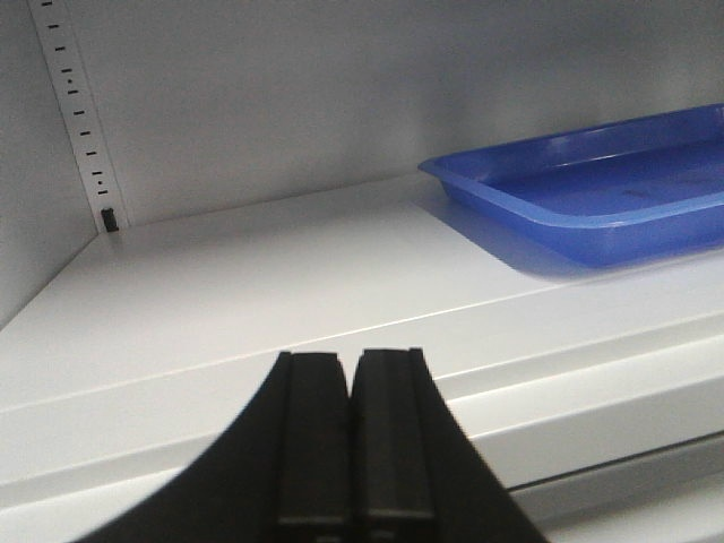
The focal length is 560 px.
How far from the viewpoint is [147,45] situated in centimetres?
54.1

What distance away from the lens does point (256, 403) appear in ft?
0.306

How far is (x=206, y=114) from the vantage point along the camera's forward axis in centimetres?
56.8

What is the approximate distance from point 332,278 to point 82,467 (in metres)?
0.175

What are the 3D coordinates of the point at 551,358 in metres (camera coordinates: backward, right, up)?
(-0.225, 0.081, -0.045)

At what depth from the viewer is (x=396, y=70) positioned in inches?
23.28

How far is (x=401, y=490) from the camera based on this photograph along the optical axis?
0.074 meters

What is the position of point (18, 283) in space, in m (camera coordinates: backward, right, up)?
(-0.393, -0.230, -0.026)

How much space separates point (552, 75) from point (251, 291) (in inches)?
17.90

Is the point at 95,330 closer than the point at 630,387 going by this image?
No

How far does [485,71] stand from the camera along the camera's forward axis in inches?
23.99

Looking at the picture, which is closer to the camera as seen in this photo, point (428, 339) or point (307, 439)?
point (307, 439)

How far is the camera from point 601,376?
21.6 centimetres

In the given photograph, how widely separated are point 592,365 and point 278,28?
0.459 m

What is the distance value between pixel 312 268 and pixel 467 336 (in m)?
0.144

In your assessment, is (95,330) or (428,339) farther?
(95,330)

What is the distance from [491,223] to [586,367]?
185 mm

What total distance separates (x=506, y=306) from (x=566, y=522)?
0.094 meters

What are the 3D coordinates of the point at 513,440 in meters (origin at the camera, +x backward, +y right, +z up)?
(-0.198, 0.058, -0.069)

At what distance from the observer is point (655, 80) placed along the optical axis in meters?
0.651

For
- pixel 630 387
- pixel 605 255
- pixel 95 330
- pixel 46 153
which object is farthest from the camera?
pixel 46 153

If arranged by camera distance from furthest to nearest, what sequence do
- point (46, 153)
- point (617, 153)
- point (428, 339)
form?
point (617, 153)
point (46, 153)
point (428, 339)

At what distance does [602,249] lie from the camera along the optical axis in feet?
0.914
